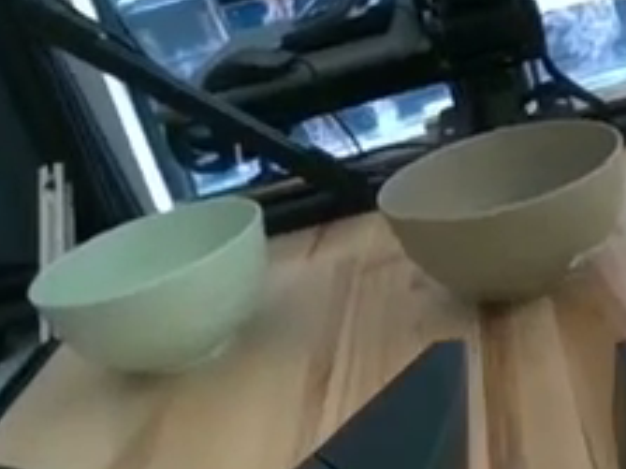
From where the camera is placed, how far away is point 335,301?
640 millimetres

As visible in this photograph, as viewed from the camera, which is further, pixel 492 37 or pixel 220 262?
pixel 492 37

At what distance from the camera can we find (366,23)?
1.225 metres

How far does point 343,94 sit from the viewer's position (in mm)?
1171

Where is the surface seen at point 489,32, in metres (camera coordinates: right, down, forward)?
(0.140, -0.160, 0.705)

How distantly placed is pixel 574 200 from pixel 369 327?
0.165 metres

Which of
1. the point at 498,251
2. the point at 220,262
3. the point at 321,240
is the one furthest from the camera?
the point at 321,240

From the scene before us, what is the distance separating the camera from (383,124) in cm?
117.4

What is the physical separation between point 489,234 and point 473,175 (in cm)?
14.5

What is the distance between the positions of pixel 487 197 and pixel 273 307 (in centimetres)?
17.2

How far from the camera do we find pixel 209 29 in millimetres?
3684

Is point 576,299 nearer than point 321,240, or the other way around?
point 576,299

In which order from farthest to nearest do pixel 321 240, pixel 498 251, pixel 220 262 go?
pixel 321 240 > pixel 220 262 > pixel 498 251

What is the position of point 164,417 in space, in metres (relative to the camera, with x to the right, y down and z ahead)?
(-0.086, 0.109, 0.567)

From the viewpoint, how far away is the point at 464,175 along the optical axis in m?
0.629

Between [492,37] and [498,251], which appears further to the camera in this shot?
[492,37]

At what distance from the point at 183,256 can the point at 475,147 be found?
0.224 metres

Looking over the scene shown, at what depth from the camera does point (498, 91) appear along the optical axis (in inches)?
28.94

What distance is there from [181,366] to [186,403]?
1.47 inches

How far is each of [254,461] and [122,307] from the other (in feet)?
0.425

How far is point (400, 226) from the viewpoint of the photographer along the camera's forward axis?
1.748 feet

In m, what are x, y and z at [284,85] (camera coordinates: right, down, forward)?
(-0.031, -0.188, 1.172)

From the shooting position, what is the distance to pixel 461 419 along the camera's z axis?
86 mm
